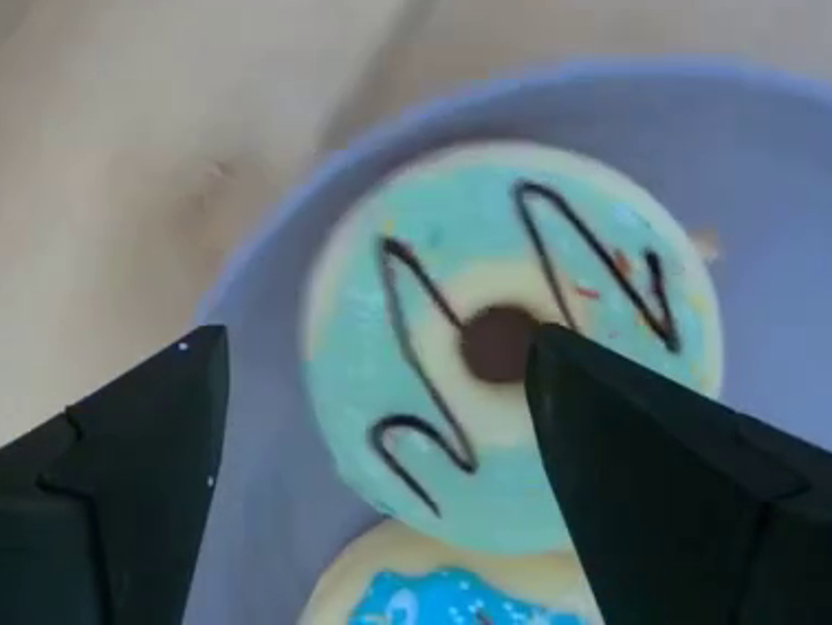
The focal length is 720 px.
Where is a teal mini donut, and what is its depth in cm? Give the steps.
Location: (505, 238)
Edge pixels: (352, 486), (644, 189)
Size in the image = √((644 - 352)² + (486 - 189)²) = 417 px
Real size ≈ 7.8 cm
Distance from the camera = focal length · real size / size in the image = 720 · 7.8 / 417 = 13.5 cm
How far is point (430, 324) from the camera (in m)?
0.132
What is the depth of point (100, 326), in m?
0.181
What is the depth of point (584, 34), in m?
0.154
